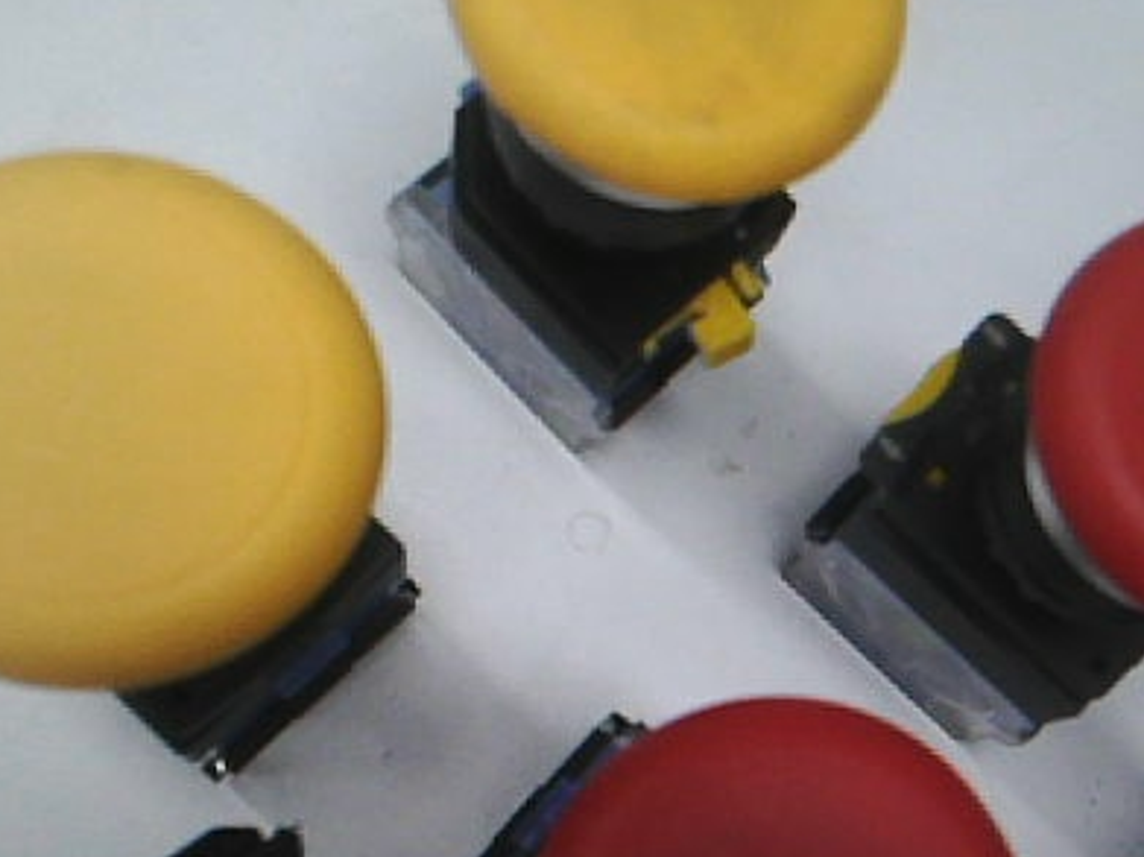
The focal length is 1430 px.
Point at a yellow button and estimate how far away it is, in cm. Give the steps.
Location: (92, 408)
Endpoints: (71, 682), (100, 156)
Apparent size = √((100 − 71)² + (682 − 156)²) = 527 px
Real size ≈ 3.7 cm
Distance = focal length × real size ÷ apparent size = 1430 × 3.7 ÷ 527 = 10.0 cm
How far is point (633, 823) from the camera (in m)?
0.101
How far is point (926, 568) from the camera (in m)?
0.153
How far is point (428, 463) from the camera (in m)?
0.178
